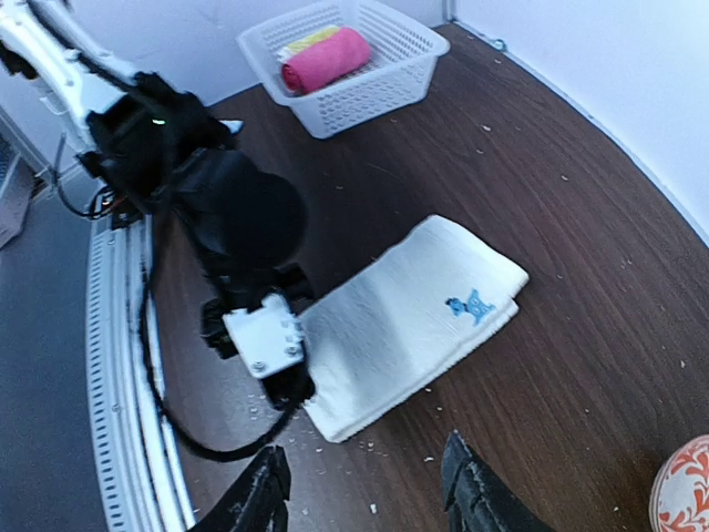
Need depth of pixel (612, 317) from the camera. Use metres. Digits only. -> 0.342
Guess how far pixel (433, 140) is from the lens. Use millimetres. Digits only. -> 512
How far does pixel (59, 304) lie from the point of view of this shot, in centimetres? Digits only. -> 47.2
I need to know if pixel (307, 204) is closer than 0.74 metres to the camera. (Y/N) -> Y
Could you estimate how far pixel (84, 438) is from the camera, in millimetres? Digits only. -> 353
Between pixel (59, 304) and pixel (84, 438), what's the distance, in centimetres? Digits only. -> 24.0
